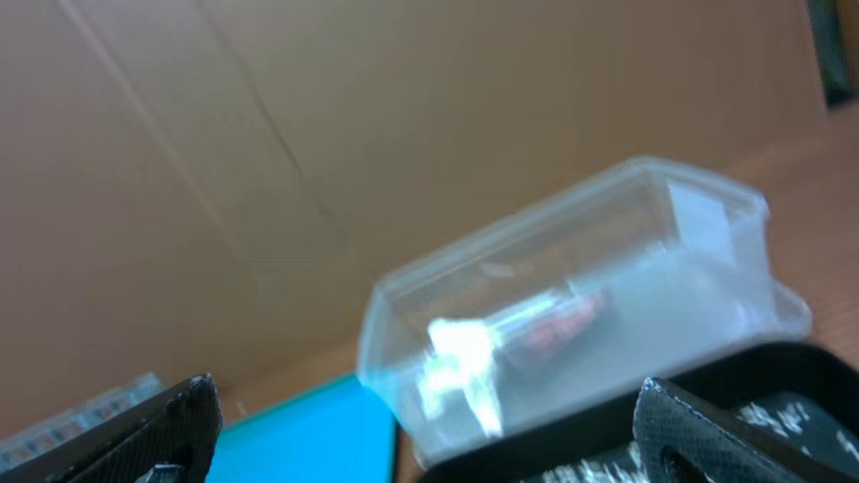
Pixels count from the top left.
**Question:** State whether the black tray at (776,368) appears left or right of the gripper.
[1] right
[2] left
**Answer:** 1

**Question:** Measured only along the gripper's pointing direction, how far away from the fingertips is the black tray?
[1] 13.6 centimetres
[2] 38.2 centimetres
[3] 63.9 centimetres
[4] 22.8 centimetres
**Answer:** 1

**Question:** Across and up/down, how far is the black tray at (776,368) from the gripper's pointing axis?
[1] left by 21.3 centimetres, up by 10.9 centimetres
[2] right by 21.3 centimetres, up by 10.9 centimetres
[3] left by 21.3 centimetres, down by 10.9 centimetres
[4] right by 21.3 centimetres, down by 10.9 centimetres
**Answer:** 4

